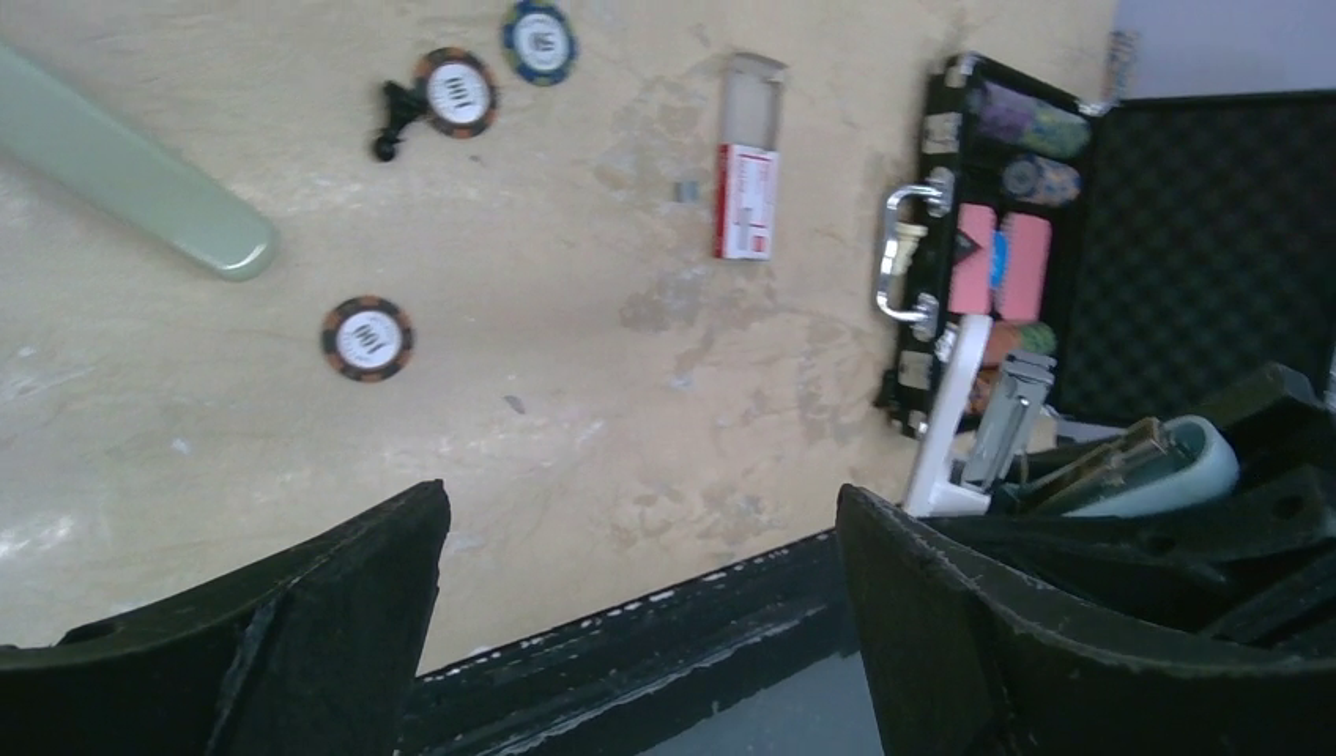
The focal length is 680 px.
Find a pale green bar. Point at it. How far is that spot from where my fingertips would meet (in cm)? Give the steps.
Where the fingertips would meet: pixel (642, 495), depth ≈ 14.8 cm
Pale green bar: pixel (134, 175), depth ≈ 21.7 cm
Forward = object depth - fingertip depth = 21.7 - 14.8 = 6.9 cm
Right of the fingertips ≈ -16.8 cm
Down from the fingertips ≈ -9.2 cm
Total distance = √(forward² + right² + down²) = √(6.9² + (-16.8)² + (-9.2)²) = 20.4 cm
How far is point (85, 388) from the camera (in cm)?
25.4
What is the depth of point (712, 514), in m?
0.469
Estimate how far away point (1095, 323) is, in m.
0.652
